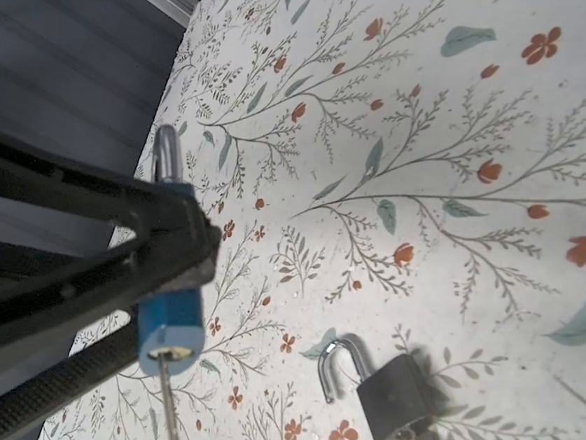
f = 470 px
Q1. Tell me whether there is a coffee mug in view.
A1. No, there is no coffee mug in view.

Q2. From the camera, how far is pixel column 394, row 208?
A2. about 281 millimetres

Q3. Distance of pixel column 533, row 224 from the lens?
A3. about 224 millimetres

Q4. Depth check: is pixel column 73, row 375 in front of pixel column 461, row 13 from the camera's point of view? Yes or no?
A4. yes

Q5. Which sits further from the lens, pixel column 73, row 90 or the blue padlock at column 170, row 323?
A5. pixel column 73, row 90

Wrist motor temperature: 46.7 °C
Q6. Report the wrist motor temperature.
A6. 46.7 °C

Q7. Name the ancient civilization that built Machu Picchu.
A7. The Inca

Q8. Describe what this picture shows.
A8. A black gripper holds a blue padlock with a key in it above a white surface with a floral pattern, where a dark padlock lies with its shackle open.

